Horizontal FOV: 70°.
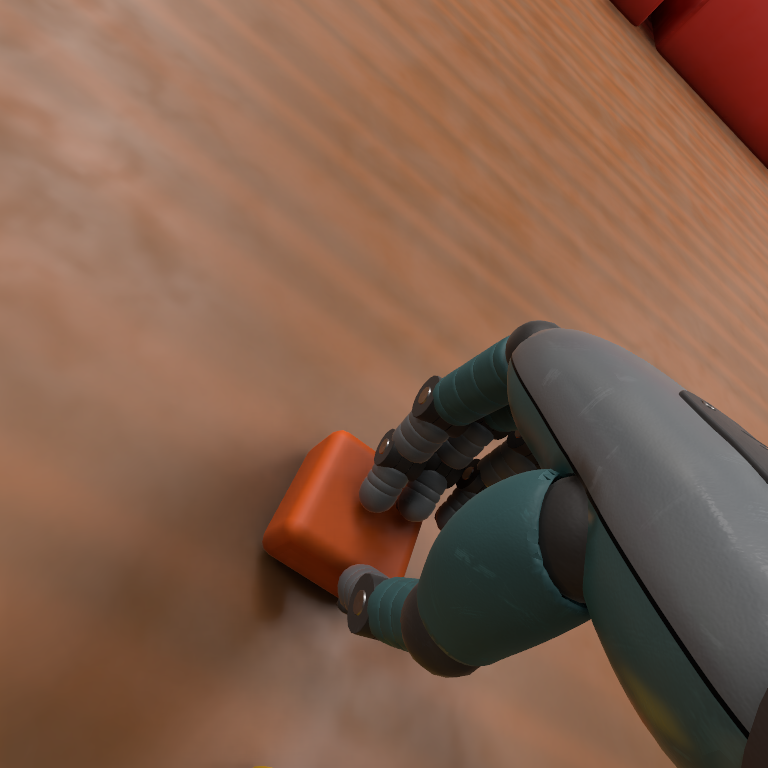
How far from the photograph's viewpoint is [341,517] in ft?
0.631

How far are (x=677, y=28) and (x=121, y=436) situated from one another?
1.225m

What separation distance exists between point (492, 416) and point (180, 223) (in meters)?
0.167

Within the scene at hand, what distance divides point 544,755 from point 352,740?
3.71 inches

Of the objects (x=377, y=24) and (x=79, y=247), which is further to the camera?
(x=377, y=24)

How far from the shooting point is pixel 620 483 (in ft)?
0.282

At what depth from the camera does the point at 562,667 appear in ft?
0.841

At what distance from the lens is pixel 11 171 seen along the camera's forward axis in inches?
8.40

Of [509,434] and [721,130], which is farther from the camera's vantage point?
[721,130]

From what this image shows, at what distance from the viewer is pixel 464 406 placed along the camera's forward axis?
162mm

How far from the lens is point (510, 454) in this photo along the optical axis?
0.633ft

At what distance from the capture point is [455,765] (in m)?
0.207

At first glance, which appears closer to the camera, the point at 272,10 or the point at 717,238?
the point at 272,10

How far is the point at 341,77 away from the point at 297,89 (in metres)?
0.051

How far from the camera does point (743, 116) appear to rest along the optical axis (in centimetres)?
107.0

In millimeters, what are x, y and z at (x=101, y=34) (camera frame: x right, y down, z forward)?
(-141, -174, 271)

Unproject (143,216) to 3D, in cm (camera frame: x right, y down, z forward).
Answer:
(-10.5, -7.3, 23.8)

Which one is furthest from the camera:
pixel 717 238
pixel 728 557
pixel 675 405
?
pixel 717 238

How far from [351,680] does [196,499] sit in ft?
0.287

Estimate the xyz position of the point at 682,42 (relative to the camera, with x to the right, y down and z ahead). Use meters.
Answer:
(0.554, -0.634, 1.009)

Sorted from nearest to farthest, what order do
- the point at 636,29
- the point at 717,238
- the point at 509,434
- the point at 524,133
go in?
the point at 509,434 → the point at 524,133 → the point at 717,238 → the point at 636,29

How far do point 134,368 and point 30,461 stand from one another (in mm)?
48

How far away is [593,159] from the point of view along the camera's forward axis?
58.2cm
